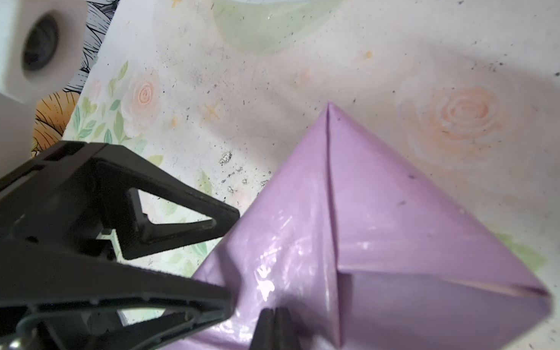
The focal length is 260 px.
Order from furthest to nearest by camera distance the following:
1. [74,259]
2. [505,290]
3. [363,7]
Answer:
[363,7]
[74,259]
[505,290]

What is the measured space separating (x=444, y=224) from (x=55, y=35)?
13.1 cm

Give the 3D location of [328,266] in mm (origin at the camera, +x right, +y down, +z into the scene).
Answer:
(15, 28, 83)

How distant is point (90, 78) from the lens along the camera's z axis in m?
0.450

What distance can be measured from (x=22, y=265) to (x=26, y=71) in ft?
0.183

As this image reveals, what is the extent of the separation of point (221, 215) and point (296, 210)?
0.215 feet

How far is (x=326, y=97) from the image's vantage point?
23.7 centimetres

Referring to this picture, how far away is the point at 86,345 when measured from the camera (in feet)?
0.332

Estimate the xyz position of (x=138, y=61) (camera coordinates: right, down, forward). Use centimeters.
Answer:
(-21.7, -16.2, 38.6)

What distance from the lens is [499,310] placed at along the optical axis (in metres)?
0.064

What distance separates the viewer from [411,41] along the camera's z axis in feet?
0.685

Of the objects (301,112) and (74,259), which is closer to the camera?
(74,259)

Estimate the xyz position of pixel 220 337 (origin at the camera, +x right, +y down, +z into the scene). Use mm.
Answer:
(-24, 63, 104)

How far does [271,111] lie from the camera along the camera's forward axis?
0.263 m

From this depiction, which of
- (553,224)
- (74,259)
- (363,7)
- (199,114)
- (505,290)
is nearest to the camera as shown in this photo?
(505,290)

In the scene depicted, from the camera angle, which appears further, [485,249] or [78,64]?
[78,64]

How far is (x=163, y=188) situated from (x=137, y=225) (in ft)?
0.107

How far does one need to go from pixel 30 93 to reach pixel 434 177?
0.731 feet

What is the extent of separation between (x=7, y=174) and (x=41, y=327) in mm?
65

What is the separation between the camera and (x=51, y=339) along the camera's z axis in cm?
8.8

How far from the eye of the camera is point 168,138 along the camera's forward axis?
1.087ft

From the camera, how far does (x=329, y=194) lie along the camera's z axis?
8.8 centimetres

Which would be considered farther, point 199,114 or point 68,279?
point 199,114
